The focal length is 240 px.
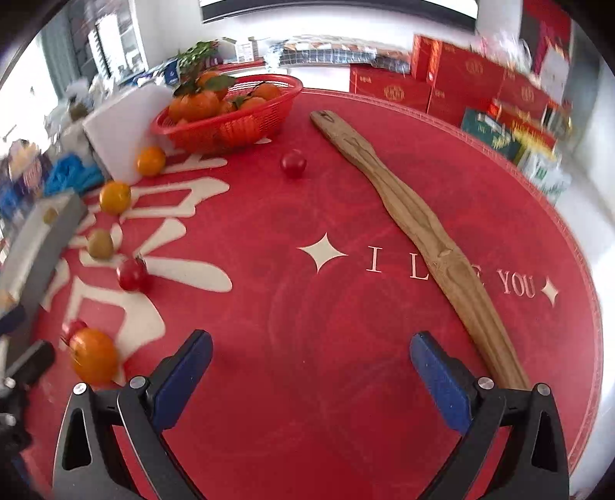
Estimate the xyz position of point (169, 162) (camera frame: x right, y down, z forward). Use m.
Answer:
(-0.155, -0.100, 0.224)

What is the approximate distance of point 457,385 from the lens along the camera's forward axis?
0.06 m

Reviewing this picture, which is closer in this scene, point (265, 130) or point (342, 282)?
point (342, 282)

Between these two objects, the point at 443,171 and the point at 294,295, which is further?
the point at 443,171

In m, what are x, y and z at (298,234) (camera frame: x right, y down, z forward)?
(-0.006, -0.010, 0.152)

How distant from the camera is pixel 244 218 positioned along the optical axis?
6.40 inches

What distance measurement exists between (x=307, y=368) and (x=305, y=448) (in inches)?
1.60

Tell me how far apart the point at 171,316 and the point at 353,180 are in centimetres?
16.2

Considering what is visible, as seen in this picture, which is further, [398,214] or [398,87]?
[398,87]

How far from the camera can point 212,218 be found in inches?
6.50

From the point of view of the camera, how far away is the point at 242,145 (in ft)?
0.69

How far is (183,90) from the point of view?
199mm

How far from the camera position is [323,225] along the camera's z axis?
6.12 inches

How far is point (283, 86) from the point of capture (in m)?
0.24

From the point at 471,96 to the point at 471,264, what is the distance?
1.31 meters

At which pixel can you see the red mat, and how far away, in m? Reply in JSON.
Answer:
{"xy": [346, 231], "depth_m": 0.152}

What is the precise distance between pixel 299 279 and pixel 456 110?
135.5cm

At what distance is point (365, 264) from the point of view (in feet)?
0.45
